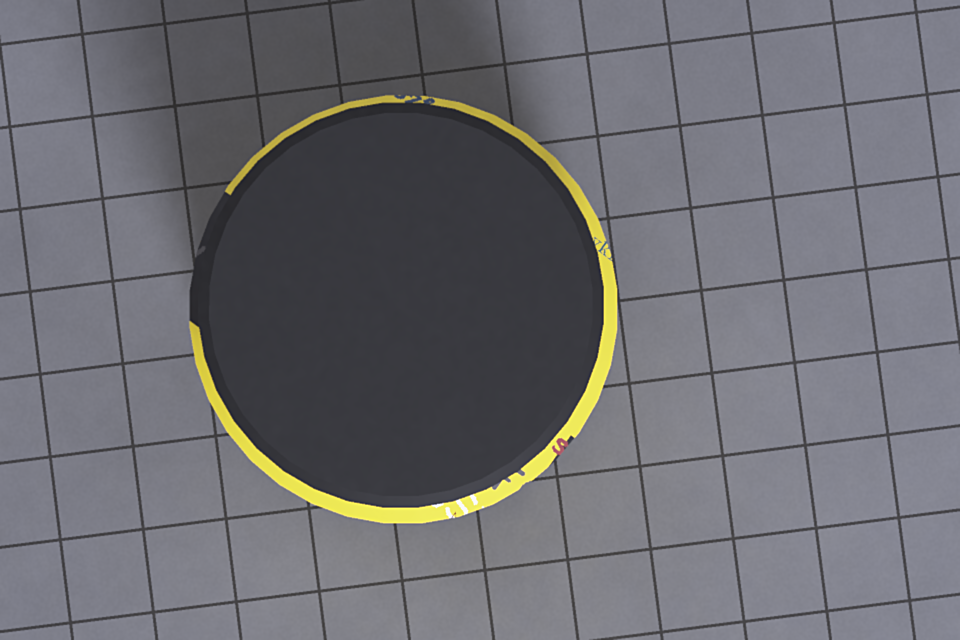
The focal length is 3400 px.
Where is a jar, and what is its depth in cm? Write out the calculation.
Location: (403, 309)
Endpoints: (190, 309), (616, 309)
Apparent size = 616 − 190 = 426 px
Physical size ≈ 7.3 cm
Distance from the camera = focal length × physical size ÷ apparent size = 3400 × 7.3 ÷ 426 = 58.3 cm
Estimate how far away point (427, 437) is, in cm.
56.0
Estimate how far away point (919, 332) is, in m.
0.681
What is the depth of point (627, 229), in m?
0.682
